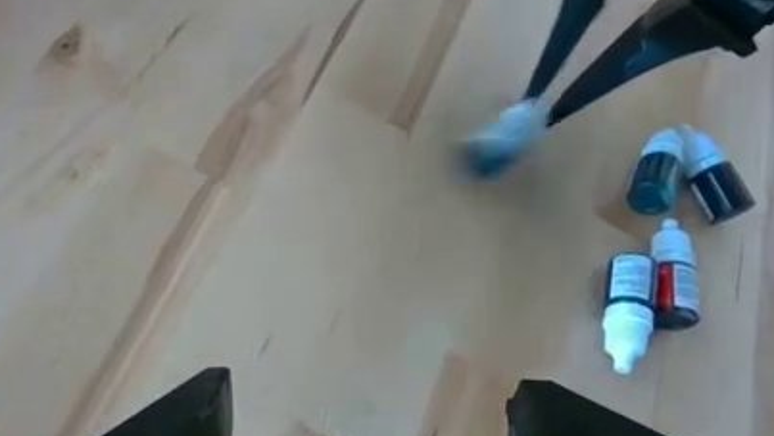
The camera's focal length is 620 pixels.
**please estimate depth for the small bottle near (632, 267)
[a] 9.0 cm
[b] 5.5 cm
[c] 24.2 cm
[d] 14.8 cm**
[c] 24.2 cm

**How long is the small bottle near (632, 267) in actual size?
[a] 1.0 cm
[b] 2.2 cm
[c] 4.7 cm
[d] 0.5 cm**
[c] 4.7 cm

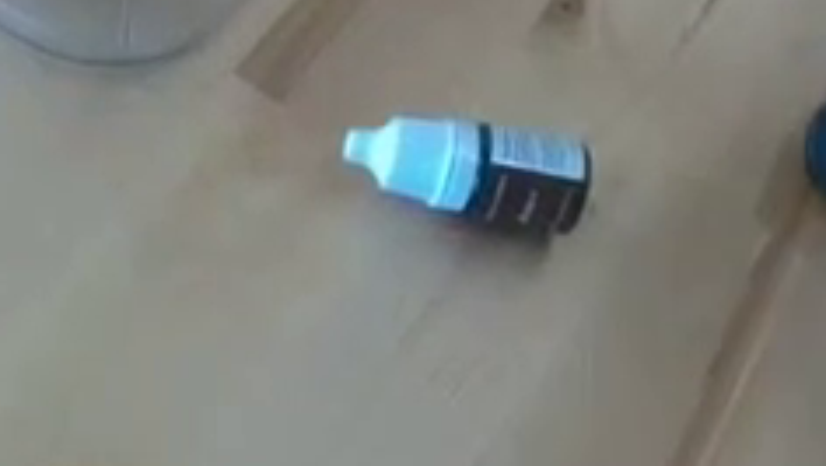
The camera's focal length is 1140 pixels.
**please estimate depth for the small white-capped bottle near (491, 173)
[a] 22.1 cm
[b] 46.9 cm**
[a] 22.1 cm

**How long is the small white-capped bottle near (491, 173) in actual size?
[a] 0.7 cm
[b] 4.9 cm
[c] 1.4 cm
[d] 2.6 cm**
[b] 4.9 cm

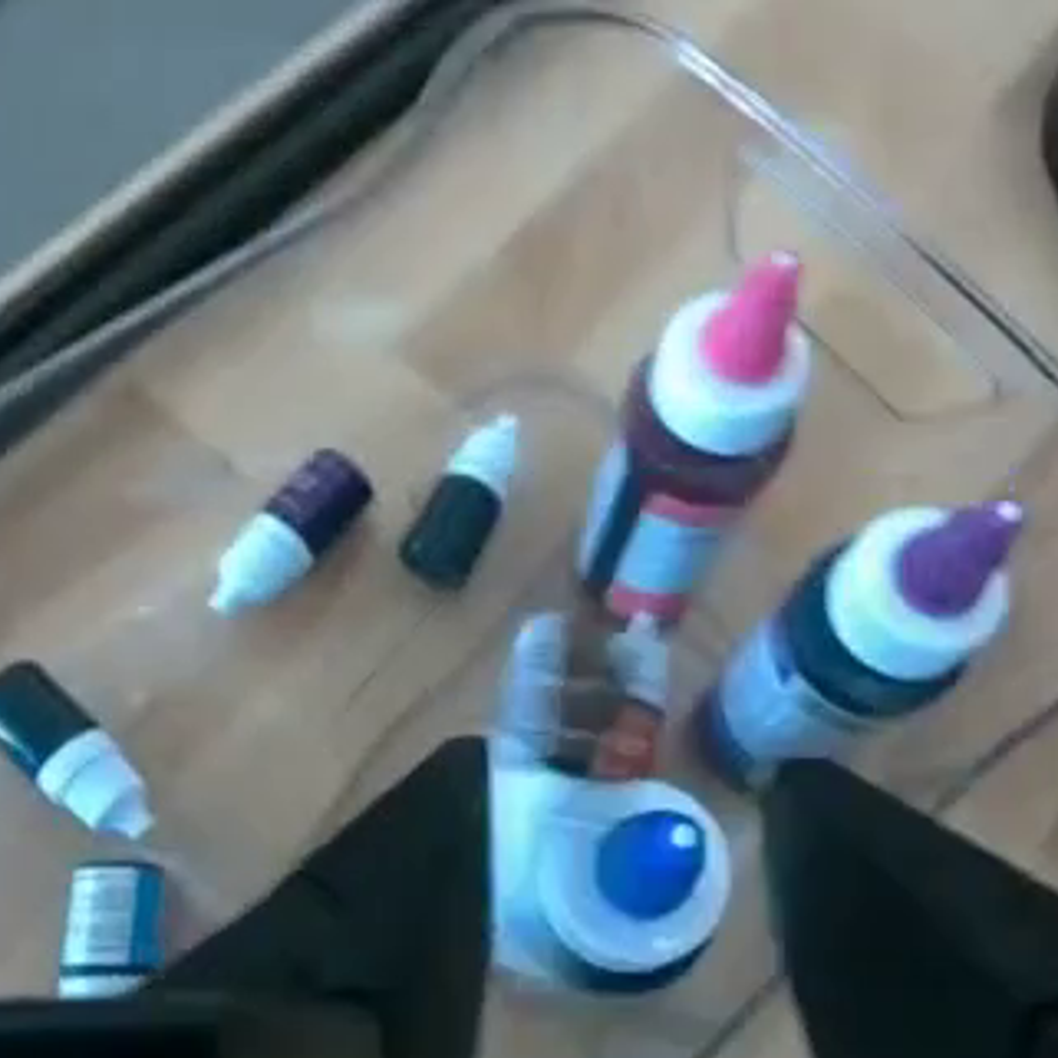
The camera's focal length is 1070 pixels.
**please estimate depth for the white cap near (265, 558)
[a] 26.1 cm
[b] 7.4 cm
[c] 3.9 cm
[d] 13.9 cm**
[a] 26.1 cm

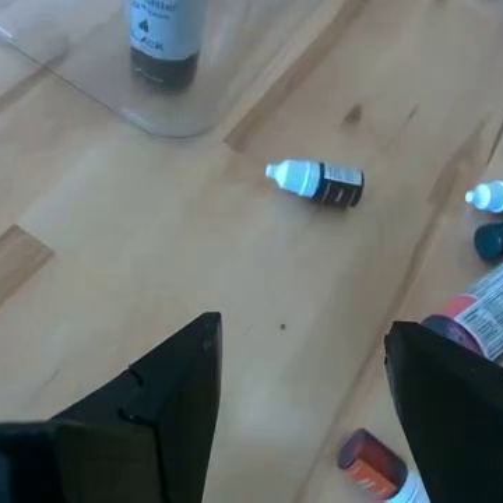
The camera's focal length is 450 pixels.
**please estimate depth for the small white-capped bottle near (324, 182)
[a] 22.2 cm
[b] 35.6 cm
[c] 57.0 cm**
[a] 22.2 cm

